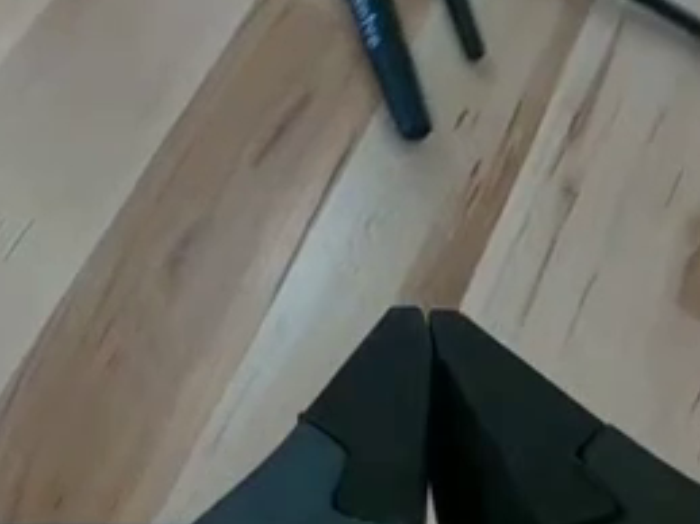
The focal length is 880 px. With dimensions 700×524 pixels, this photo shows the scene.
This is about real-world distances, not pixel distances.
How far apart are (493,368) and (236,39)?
167 mm

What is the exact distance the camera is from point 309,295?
222 millimetres

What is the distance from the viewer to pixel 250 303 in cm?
21.7

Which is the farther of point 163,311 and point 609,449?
point 163,311

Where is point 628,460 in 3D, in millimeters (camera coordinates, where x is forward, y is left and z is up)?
(69, -22, -15)

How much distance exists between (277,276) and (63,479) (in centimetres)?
6.8

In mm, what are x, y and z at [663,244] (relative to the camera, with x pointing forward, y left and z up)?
(254, -91, 5)

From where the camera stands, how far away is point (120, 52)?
0.224m

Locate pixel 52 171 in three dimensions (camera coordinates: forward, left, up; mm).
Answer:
(212, 72, 22)

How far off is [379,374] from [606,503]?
0.028 meters

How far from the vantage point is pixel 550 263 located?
242 millimetres

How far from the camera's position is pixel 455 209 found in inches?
9.39

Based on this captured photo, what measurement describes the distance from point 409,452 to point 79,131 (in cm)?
17.0

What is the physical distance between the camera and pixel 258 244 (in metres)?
0.222

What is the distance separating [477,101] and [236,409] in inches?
4.31

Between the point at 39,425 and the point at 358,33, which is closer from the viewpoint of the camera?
the point at 39,425

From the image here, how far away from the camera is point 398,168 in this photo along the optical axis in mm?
237

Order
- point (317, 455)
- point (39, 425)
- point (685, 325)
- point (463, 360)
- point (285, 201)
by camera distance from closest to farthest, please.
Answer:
point (317, 455)
point (463, 360)
point (39, 425)
point (285, 201)
point (685, 325)

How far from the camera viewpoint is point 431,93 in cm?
24.5

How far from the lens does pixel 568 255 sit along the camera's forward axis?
0.245 meters

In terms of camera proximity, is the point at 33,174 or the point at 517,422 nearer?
the point at 517,422

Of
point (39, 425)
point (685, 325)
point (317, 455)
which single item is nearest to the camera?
point (317, 455)

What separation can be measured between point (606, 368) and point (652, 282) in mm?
30
